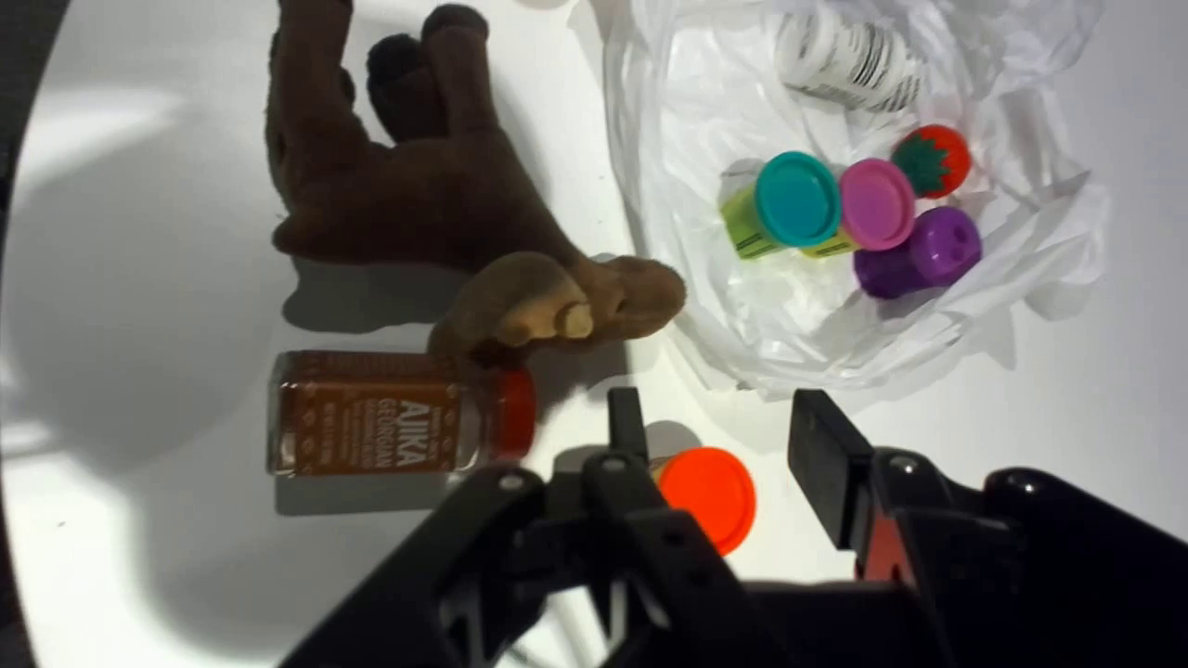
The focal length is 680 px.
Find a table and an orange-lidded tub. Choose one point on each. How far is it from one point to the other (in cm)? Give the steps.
Table: pixel (1132, 390), depth ≈ 52.7 cm
Orange-lidded tub: pixel (713, 501), depth ≈ 31.9 cm
Difference across the image ≈ 36.2 cm
Depth difference = 52.7 - 31.9 = 20.8 cm
Total distance = √(difference across the image² + depth difference²) = √(36.2² + 20.8²) = 41.8 cm
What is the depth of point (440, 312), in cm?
33.7
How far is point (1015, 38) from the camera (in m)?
0.40
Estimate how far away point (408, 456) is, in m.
0.28
